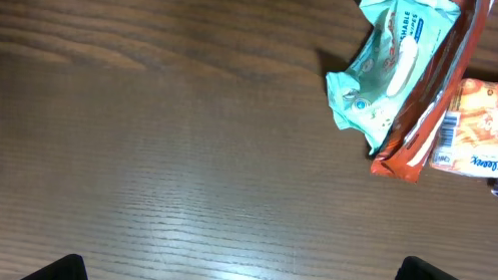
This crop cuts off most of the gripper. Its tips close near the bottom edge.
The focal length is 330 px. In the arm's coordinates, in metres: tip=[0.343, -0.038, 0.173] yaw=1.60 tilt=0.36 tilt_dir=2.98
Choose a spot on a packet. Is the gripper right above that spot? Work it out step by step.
Packet: pixel (480, 123)
Going straight down, the gripper lands at: (222, 176)
Error right in the image ≈ 0.198 m
Error up in the image ≈ 0.047 m
Image right, in the arm's axes = (cos(yaw), sin(yaw)) = (cos(1.60), sin(1.60)) = (-0.029, 1.000)
Image up, in the arm's axes = (-sin(yaw), cos(yaw)) = (-1.000, -0.029)
Move = error right × image right + error up × image up = 0.198 × (-0.029, 1.000) + 0.047 × (-1.000, -0.029) = (-0.053, 0.197) m
New position = tip + move = (0.343, -0.038) + (-0.053, 0.197) = (0.290, 0.159) m
Length of the move = √((-0.053)² + 0.197²) = 0.204 m
Lined up (within 0.02 m)? 0.204 ≥ 0.02, so no
